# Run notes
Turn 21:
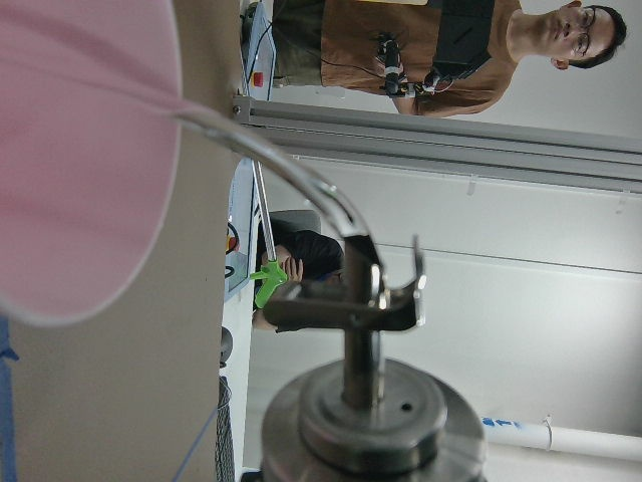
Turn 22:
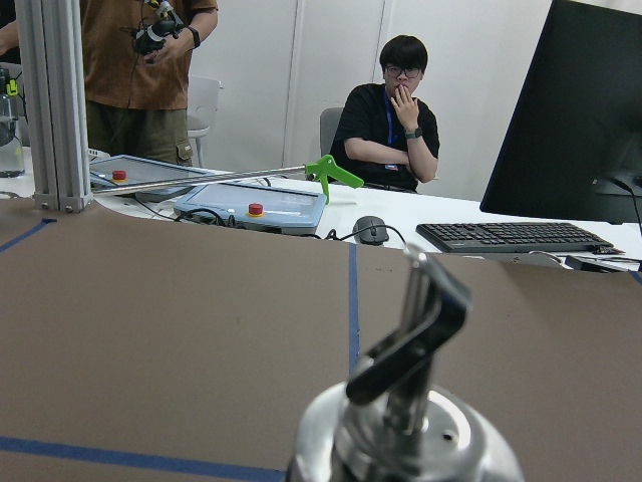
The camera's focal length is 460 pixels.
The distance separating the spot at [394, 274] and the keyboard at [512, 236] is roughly 55.9 cm.
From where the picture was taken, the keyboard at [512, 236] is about 102.7 cm away.
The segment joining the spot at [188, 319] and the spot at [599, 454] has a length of 35.2 cm.
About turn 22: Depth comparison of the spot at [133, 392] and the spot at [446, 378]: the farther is the spot at [446, 378].
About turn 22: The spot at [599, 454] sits 33.6 cm from the camera.
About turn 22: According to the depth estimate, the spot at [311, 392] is 36.2 cm from the camera.
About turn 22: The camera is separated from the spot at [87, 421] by 31.0 cm.
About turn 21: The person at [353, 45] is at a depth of 148.1 cm.
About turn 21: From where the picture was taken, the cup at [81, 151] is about 11.2 cm away.
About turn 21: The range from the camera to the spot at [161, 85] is 11.1 cm.
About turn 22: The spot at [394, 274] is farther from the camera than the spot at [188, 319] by 14.4 cm.
